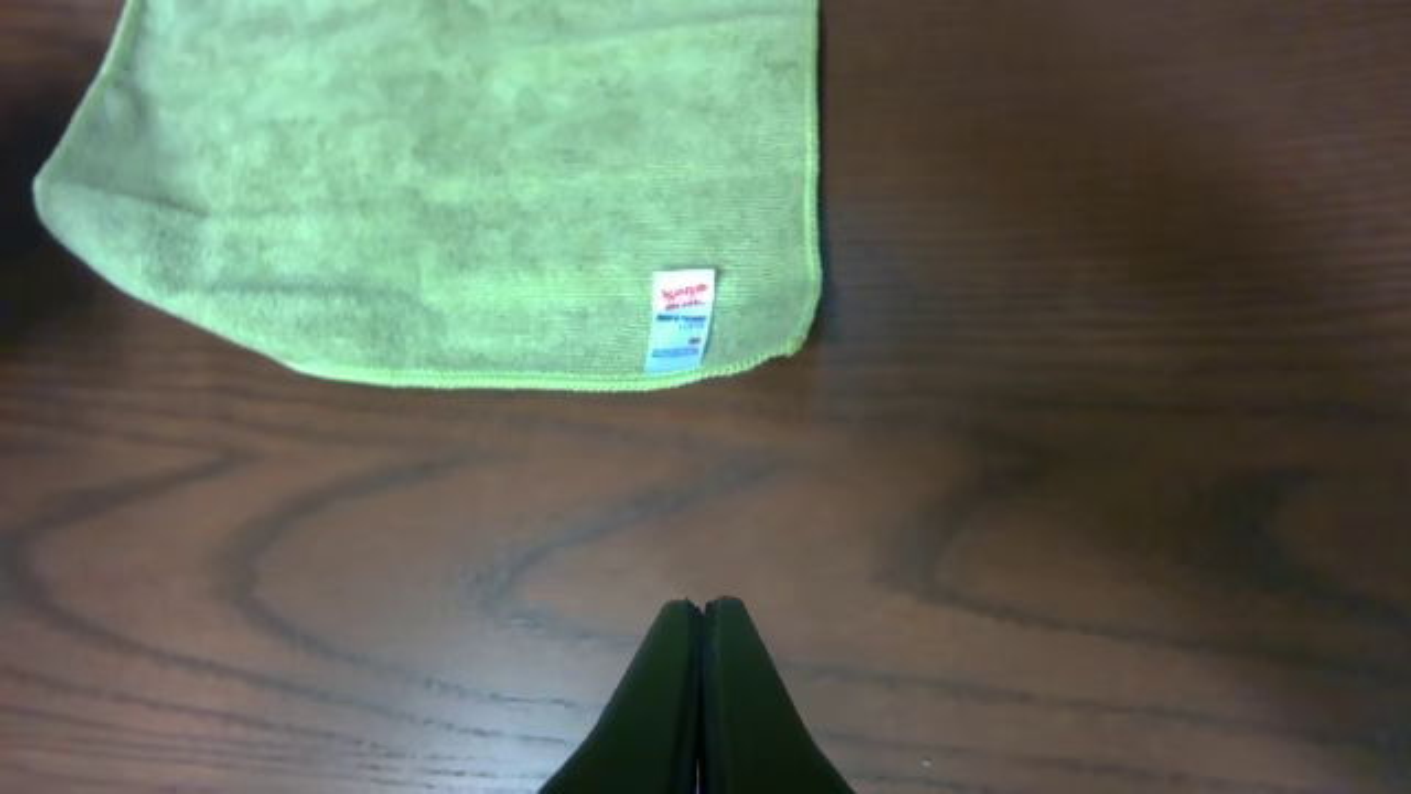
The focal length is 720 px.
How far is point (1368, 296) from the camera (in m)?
0.22
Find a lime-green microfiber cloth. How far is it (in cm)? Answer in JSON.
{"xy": [400, 184], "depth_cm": 27.3}
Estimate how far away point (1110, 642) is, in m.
0.21
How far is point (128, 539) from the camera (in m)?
0.26
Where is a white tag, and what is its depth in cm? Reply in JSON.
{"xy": [684, 287], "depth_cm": 24.6}
